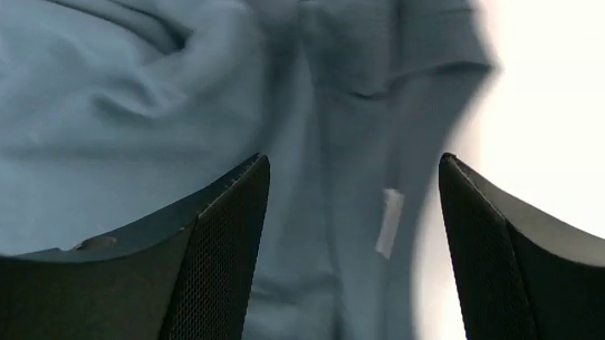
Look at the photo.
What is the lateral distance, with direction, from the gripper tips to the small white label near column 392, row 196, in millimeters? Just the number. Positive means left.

-16

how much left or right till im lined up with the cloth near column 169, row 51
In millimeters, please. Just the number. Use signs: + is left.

76

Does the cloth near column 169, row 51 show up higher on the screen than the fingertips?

yes

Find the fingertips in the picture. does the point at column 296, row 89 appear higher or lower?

higher

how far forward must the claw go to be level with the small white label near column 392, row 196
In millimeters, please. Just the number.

11

